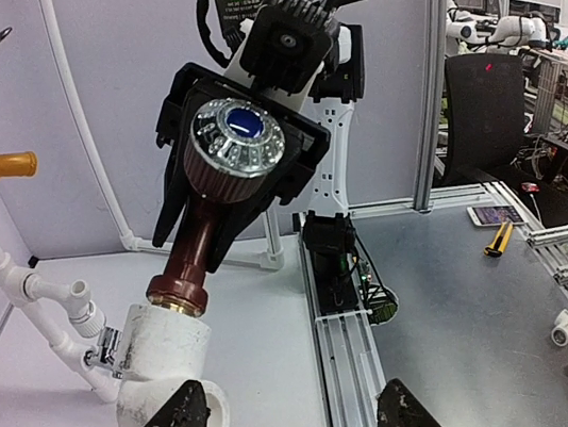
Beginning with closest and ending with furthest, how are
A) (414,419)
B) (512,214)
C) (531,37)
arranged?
(414,419) < (512,214) < (531,37)

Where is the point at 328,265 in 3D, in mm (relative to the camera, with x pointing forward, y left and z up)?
(662, -81, -96)

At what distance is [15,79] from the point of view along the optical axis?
1.947ft

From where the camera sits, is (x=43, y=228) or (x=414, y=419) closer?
(x=414, y=419)

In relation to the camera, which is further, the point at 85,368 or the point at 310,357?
the point at 310,357

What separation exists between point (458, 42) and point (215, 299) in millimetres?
1772

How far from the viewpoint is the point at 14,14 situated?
51.6cm

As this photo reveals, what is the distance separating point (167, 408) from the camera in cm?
7.5

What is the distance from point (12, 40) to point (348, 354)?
886 mm

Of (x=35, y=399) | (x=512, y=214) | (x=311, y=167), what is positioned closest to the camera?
(x=311, y=167)

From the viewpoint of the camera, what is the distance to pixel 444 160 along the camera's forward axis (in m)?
1.266

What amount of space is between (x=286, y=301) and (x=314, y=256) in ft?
0.336

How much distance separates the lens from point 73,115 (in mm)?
624

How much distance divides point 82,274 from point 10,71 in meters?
0.498

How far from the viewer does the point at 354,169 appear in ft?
2.593

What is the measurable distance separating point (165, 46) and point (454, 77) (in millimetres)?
1022

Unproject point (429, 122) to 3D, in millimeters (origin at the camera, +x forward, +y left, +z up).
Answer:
(707, -306, 191)

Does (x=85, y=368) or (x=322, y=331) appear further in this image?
(x=322, y=331)

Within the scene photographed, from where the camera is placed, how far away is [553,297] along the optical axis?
0.560 metres

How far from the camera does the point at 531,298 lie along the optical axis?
0.571m

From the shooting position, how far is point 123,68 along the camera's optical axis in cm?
60.8

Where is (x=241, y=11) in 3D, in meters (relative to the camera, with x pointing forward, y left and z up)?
(0.222, 0.030, 0.139)

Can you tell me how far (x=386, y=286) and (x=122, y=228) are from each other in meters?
0.600
